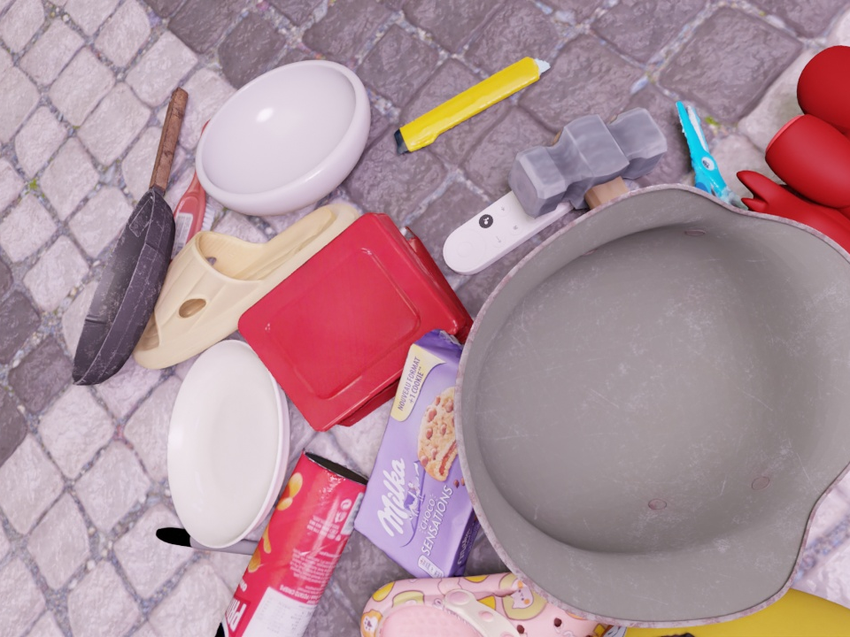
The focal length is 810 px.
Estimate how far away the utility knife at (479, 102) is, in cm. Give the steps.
Edge pixels: (396, 147), (544, 61)
Physical size across the line of sight ≈ 15.7 cm
Size in the image = sqrt((544 - 396)^2 + (147 - 61)^2) = 171 px
Depth = focal length * physical size / size in the image = 810 * 15.7 / 171 = 74.4 cm
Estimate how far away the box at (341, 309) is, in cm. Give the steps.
Edge pixels: (277, 382), (433, 258)
Physical size across the line of sight ≈ 16.7 cm
Size in the image = sqrt((433 - 277)^2 + (382 - 258)^2) = 199 px
Depth = focal length * physical size / size in the image = 810 * 16.7 / 199 = 68.0 cm
